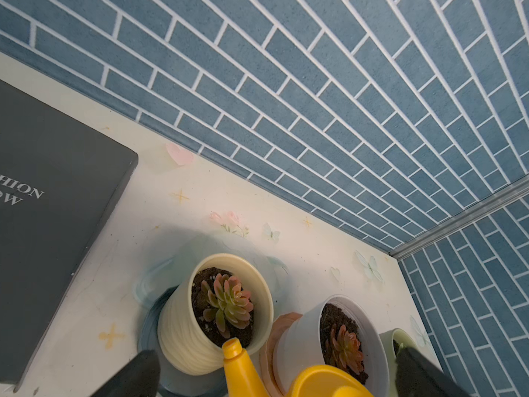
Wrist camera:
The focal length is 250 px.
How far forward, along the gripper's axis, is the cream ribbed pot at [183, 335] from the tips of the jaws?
Around 9.9 centimeters.
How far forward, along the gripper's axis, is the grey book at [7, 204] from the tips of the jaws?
Around 15.6 centimeters.
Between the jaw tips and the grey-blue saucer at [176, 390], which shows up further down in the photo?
The grey-blue saucer at [176, 390].
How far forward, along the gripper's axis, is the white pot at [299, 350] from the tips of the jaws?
Around 13.6 centimeters.
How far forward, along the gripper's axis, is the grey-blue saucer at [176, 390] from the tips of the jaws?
Around 9.7 centimeters.
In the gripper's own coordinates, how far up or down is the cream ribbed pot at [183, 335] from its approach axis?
12.0 centimeters down.
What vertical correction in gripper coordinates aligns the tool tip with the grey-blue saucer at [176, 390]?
20.3 centimeters down.
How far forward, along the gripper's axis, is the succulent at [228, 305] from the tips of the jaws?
Around 13.1 centimeters.
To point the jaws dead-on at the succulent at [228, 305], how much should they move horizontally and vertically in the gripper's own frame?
5.3 centimeters left / 11.7 centimeters down.
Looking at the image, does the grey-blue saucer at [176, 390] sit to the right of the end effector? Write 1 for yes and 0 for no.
0
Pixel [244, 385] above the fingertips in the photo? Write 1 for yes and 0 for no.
0.
